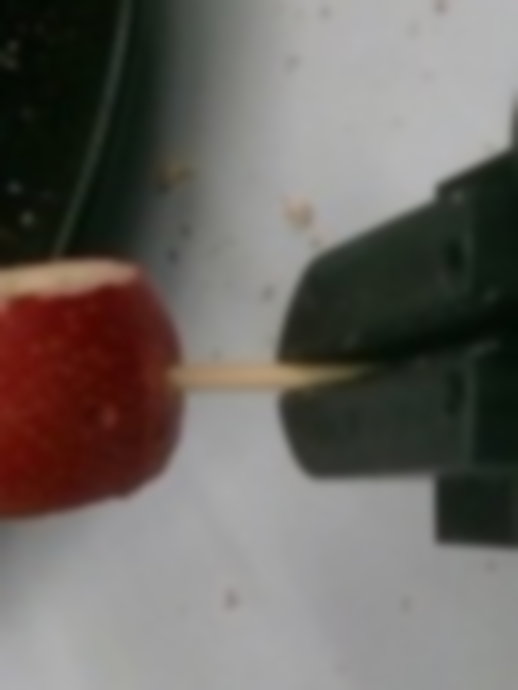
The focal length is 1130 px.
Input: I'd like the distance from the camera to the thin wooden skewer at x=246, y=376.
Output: ~10.0 cm
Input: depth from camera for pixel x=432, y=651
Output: ~14.5 cm
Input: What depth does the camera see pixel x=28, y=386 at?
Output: ~9.3 cm
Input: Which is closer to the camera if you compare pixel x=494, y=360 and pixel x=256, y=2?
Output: pixel x=494, y=360
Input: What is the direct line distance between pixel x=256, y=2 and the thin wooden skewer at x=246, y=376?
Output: ~10.8 cm
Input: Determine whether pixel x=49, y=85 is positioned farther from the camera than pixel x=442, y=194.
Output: yes
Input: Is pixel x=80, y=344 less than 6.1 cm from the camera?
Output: no
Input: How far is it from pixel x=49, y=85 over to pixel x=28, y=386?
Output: ~11.6 cm
